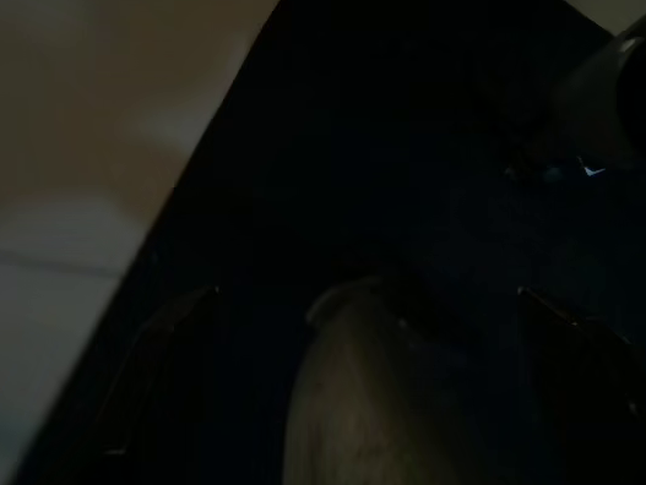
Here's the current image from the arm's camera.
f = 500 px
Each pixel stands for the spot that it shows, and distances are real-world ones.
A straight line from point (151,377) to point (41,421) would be 71.9 centimeters long.
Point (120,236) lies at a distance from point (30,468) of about 34.7 centimeters.
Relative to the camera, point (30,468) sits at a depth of 67.2 centimeters.
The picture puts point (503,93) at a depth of 59.7 centimeters.
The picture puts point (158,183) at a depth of 58.9 centimeters.
